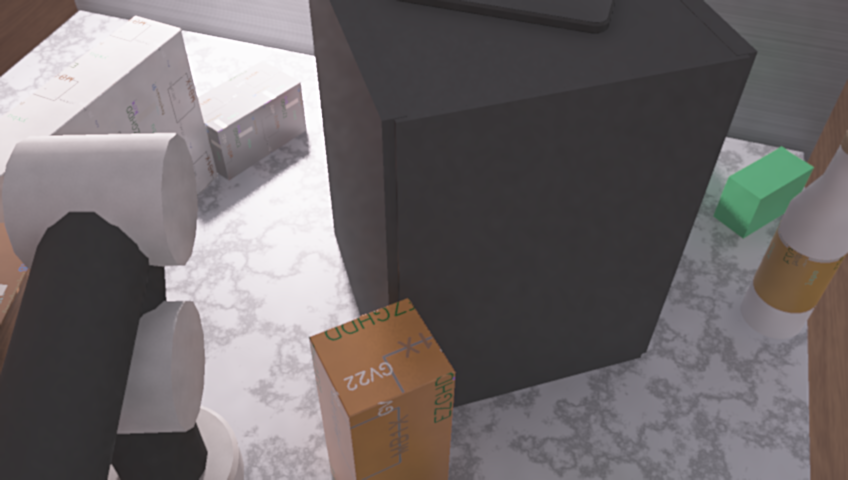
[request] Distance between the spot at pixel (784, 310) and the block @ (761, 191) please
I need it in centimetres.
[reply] approx 14.5 centimetres
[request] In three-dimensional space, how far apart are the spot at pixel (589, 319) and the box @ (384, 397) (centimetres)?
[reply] My estimate is 24.6 centimetres.
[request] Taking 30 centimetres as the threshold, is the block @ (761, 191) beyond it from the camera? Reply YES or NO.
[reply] YES
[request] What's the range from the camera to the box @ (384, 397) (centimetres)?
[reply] Close to 48.7 centimetres.
